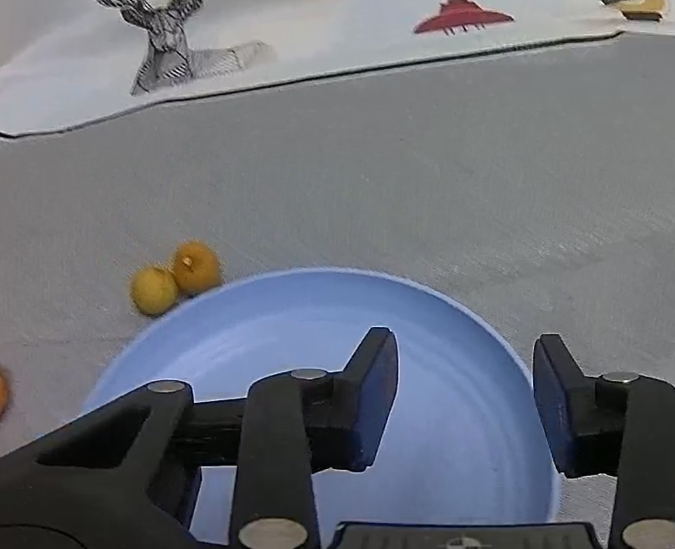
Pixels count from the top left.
the spot at pixel 492,442-the spot at pixel 404,16 closer to camera ... the spot at pixel 492,442
closer: the spot at pixel 597,510 or the spot at pixel 201,26 ... the spot at pixel 597,510
measured depth of the spot at pixel 388,85 ... 43.9cm
the spot at pixel 658,106 depth estimate ... 37.1cm
